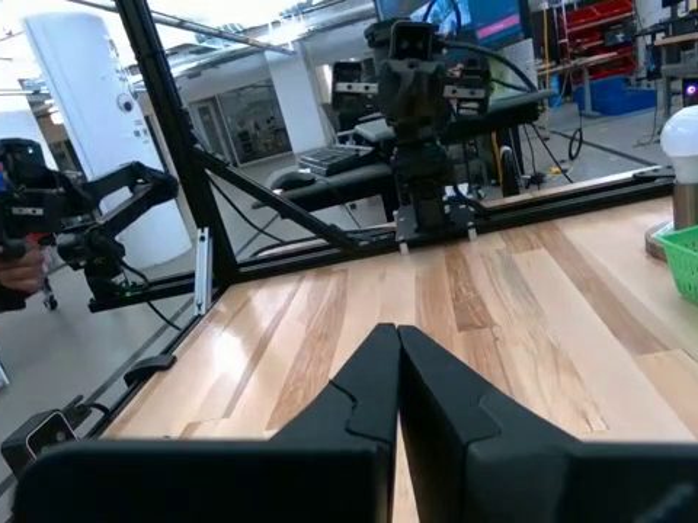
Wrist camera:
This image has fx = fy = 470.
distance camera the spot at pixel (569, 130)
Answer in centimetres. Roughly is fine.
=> ~536 centimetres.
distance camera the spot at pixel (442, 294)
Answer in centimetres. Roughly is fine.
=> ~57 centimetres.
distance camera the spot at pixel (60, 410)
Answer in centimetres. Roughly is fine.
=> ~45 centimetres.
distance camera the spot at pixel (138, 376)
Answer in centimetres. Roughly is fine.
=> ~56 centimetres.
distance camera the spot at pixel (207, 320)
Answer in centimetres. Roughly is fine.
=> ~69 centimetres.
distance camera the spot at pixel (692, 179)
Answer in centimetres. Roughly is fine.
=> ~48 centimetres.
